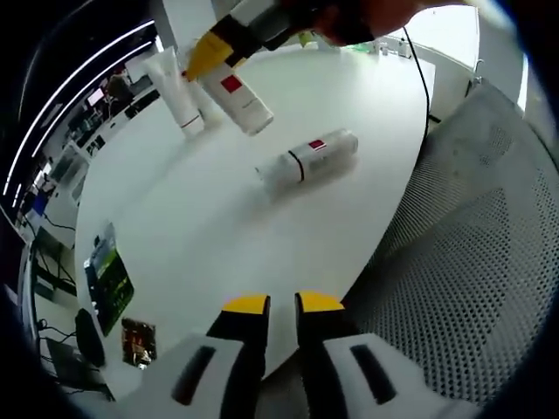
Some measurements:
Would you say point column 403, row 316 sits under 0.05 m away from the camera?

No.

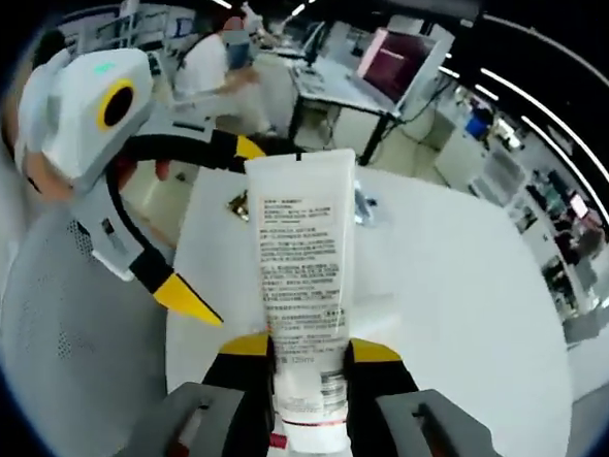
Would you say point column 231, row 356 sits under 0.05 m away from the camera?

No.

